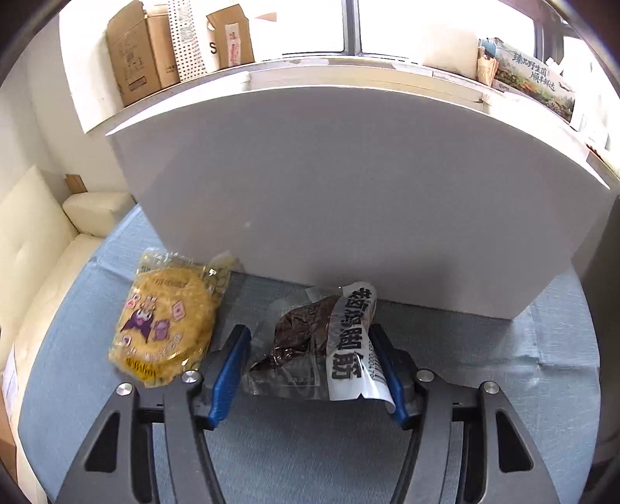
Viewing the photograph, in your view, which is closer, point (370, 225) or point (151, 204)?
point (370, 225)

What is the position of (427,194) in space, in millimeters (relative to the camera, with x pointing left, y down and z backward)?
(-47, -29, -81)

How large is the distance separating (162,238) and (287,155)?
0.13m

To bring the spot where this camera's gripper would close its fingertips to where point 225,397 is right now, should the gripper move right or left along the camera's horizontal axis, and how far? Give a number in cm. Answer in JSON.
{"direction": "left", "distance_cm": 3.0}

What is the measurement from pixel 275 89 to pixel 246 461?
0.16m

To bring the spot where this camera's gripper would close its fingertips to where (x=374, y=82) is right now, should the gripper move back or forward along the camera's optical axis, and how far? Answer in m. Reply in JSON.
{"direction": "forward", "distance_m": 0.061}

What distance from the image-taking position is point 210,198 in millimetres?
115

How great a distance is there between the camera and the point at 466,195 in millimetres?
74

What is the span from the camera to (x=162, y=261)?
0.502 ft

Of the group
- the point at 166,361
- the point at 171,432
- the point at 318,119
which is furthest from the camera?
the point at 166,361

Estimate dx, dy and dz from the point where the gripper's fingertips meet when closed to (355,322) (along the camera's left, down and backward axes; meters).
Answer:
(-0.021, -0.013, 0.028)

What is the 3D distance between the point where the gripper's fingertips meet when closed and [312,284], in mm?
35

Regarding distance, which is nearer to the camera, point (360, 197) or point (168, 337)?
point (360, 197)

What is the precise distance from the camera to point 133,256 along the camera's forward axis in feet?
0.62

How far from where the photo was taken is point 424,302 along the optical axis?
0.14 meters

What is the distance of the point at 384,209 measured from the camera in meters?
0.09

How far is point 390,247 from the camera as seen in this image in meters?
0.11

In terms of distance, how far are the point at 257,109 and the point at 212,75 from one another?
0.35 meters

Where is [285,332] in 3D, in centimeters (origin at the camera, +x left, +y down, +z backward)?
(1.0, 3.1, -11.3)

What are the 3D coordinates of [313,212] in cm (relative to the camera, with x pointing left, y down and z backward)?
(-0.3, -2.5, -10.5)

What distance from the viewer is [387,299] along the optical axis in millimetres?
143

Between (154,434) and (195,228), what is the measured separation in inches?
5.29

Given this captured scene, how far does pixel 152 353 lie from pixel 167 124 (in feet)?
0.41

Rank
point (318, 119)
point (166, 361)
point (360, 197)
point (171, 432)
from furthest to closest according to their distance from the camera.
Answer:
1. point (166, 361)
2. point (360, 197)
3. point (318, 119)
4. point (171, 432)

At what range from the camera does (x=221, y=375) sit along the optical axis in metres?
0.08

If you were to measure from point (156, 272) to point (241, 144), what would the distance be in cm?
11.6

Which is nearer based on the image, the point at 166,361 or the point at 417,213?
the point at 417,213
